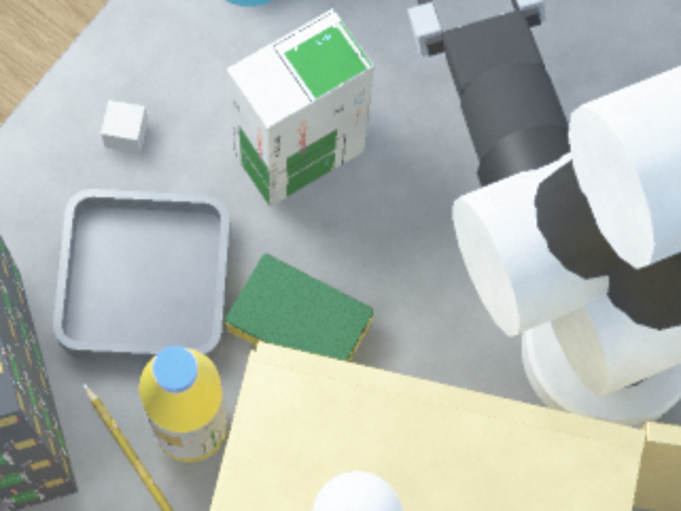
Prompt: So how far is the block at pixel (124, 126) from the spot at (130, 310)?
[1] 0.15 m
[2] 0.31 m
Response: 1

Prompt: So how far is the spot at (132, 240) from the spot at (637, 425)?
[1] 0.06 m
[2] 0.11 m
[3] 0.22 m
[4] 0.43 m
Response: 4

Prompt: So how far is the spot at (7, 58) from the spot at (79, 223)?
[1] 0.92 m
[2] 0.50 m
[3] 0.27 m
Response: 1

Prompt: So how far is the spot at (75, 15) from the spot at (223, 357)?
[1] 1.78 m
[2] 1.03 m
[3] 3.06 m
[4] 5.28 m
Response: 2

